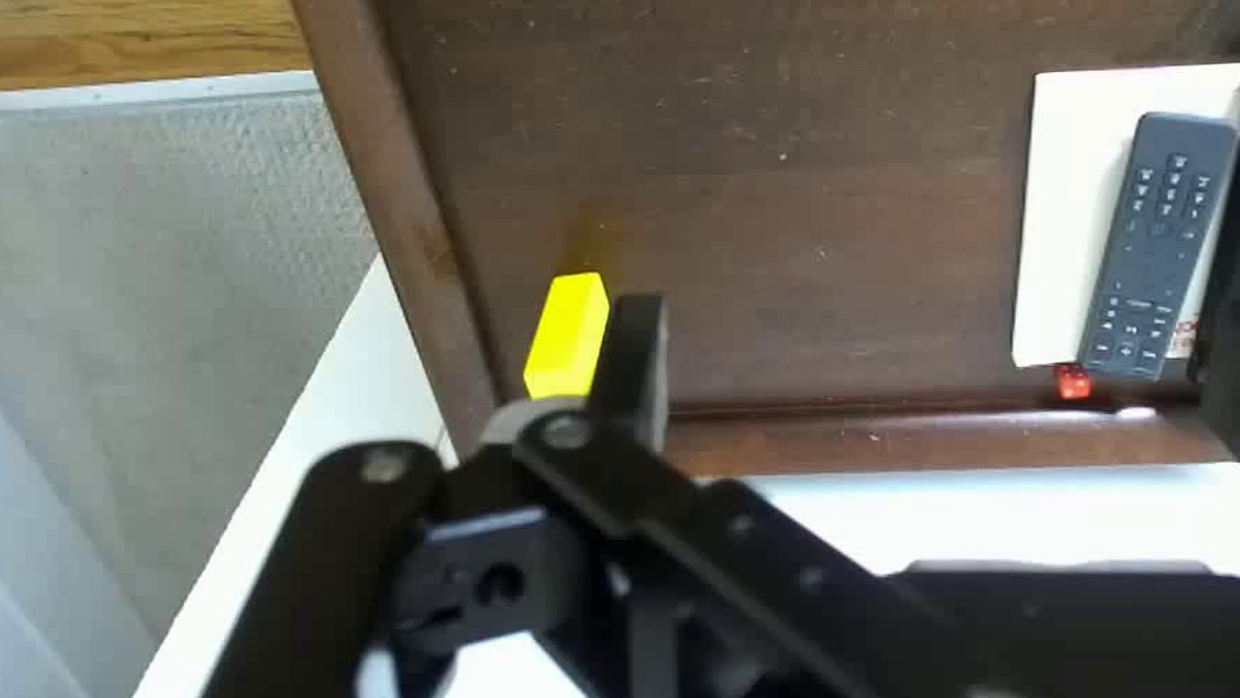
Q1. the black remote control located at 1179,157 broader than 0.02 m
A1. Yes

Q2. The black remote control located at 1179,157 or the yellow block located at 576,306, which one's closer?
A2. The black remote control

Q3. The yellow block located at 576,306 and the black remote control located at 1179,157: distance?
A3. 0.326 m

